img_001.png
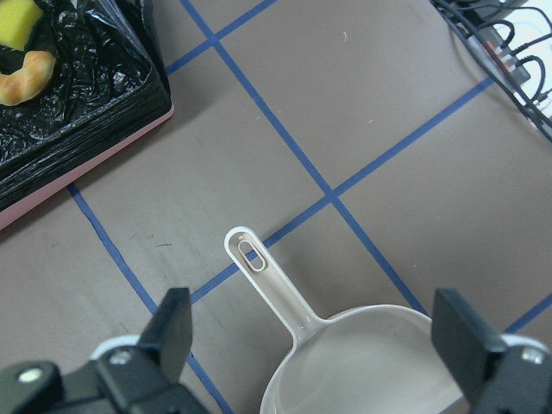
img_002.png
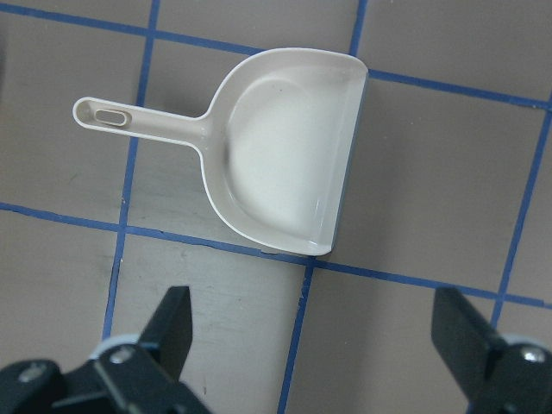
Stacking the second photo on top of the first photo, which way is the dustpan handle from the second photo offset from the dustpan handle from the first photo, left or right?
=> left
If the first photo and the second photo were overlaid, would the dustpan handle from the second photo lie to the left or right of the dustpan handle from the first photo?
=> left
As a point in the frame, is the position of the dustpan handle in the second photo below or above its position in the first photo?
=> above
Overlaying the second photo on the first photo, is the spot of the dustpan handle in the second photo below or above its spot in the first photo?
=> above
